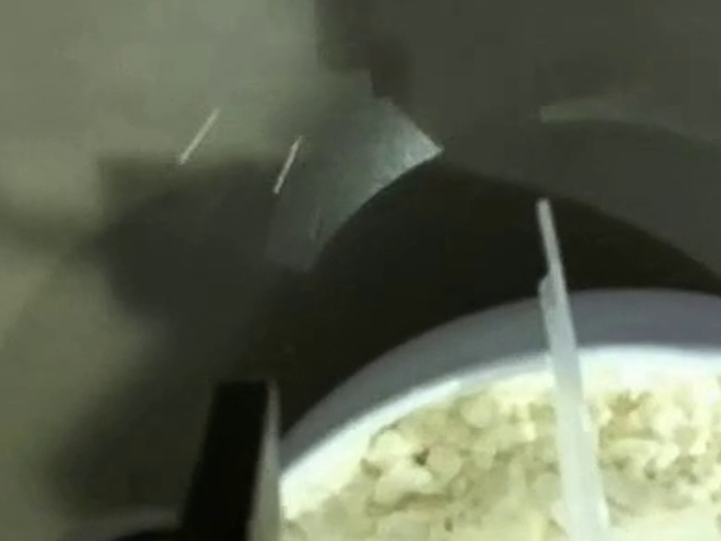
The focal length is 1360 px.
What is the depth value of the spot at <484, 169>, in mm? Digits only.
263
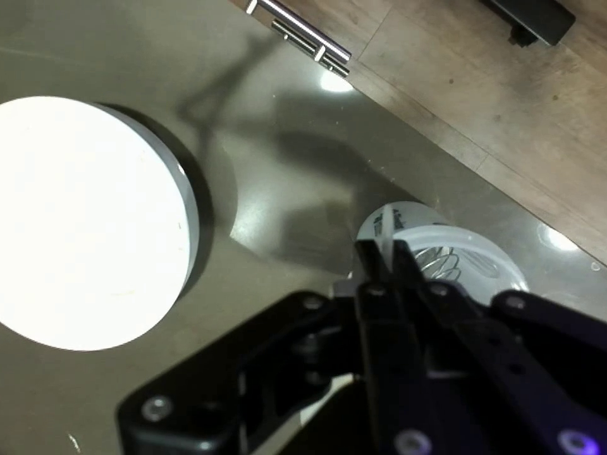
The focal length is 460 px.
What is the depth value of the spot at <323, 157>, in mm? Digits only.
334
